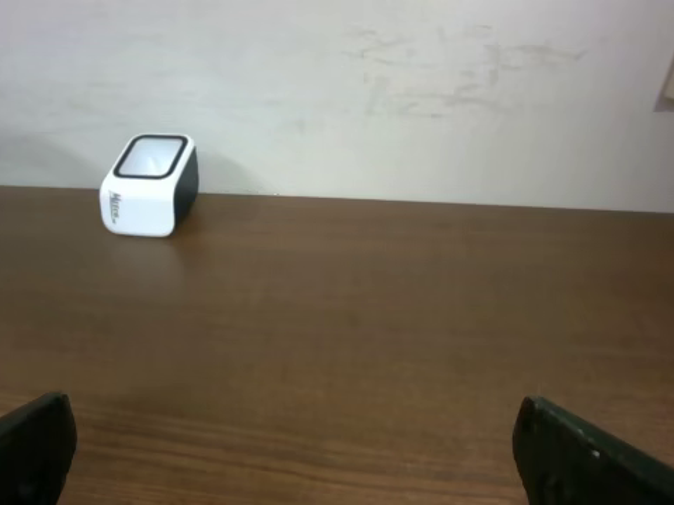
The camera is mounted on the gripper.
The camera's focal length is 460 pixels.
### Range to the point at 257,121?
About 58.7 centimeters.

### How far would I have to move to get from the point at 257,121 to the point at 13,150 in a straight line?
Just about 37.0 centimeters.

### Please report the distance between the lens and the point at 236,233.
Roughly 53.1 centimeters.

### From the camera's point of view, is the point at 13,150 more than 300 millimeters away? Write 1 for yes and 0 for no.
1

